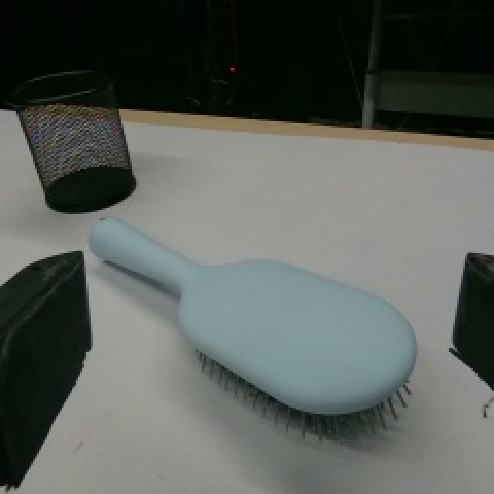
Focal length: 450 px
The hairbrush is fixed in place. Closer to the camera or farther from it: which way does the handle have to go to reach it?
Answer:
closer
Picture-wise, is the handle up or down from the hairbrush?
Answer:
up
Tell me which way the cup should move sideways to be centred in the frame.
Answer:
right
